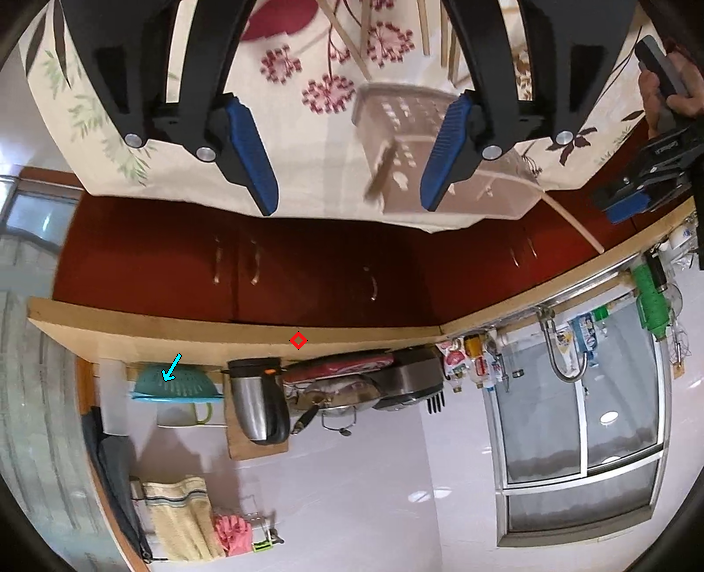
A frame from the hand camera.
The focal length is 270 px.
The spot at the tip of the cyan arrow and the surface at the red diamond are 39.9 centimeters apart.
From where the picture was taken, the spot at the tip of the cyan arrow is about 54.3 centimeters away.
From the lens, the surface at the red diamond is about 52.8 centimeters away.
